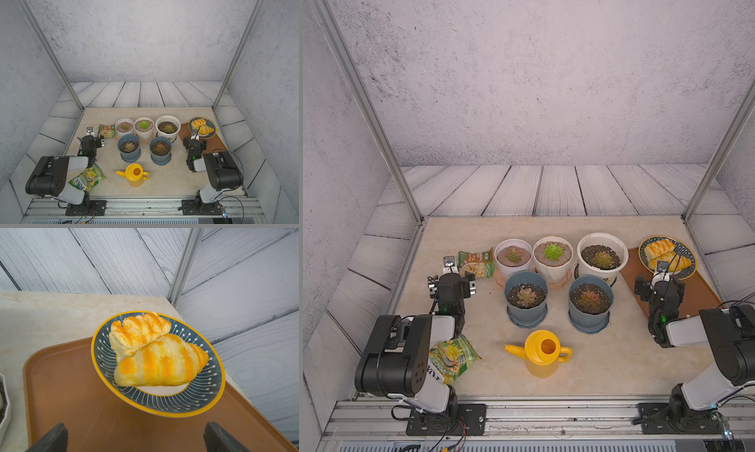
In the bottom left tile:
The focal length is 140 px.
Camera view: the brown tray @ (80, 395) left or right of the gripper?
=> The brown tray @ (80, 395)? left.
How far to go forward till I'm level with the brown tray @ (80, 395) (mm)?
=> 72 millimetres ahead.
